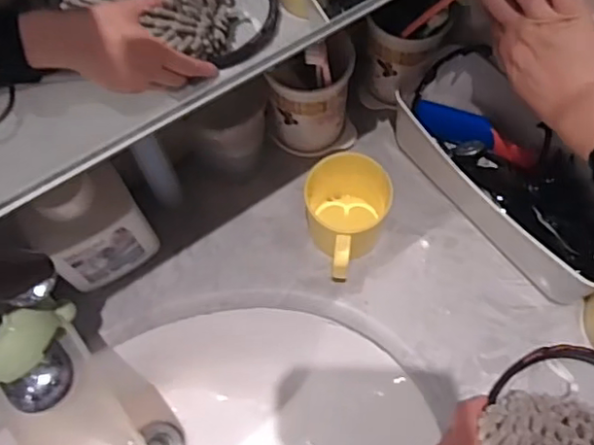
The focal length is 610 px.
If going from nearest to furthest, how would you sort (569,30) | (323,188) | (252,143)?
(569,30) → (252,143) → (323,188)

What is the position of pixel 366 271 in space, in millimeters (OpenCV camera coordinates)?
(68, 47, 580)

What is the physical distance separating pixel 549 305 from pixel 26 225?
458 millimetres

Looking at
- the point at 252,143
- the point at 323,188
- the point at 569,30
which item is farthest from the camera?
the point at 323,188

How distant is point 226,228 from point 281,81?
158 millimetres

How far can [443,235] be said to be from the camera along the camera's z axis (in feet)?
1.938

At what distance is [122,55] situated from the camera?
592 mm

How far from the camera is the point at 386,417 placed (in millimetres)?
603

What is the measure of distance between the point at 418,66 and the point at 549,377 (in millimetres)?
311

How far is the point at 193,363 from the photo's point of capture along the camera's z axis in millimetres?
677

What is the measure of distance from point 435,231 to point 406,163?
8.1 cm

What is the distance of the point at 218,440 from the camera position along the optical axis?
2.198 feet

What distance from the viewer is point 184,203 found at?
23.76 inches

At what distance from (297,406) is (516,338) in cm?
24.5

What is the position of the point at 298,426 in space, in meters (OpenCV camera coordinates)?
(0.004, 0.215, 0.655)

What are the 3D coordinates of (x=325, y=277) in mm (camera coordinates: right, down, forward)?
(28, 52, 581)

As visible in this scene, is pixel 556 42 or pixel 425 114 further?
pixel 425 114

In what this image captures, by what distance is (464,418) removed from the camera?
18.67 inches

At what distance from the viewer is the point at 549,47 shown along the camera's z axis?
428mm

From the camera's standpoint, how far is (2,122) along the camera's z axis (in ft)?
2.299

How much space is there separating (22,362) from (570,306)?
0.458 meters

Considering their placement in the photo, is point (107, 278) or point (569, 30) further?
point (107, 278)

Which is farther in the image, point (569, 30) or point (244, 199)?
point (244, 199)
